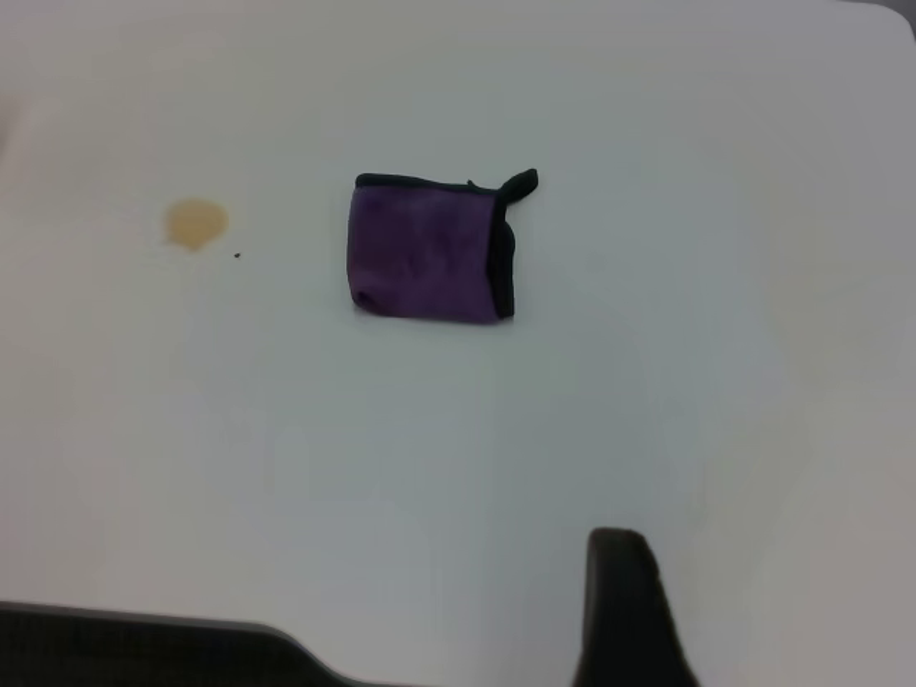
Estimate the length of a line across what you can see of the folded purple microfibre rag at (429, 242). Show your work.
Actual size ≈ 11.0 cm
Edges: (348, 238), (514, 247)
Size in the image = √((514 − 348)² + (247 − 238)²) = 166 px
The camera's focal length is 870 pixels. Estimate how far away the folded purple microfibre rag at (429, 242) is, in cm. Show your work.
Distance = focal length × actual size / size in the image = 870 × 11.0 / 166 = 57.7 cm
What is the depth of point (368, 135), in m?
0.650
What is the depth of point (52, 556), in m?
0.483
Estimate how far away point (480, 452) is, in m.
0.521
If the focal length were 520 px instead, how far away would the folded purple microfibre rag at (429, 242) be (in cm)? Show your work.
Distance = focal length × actual size / size in the image = 520 × 11.0 / 166 = 34.5 cm
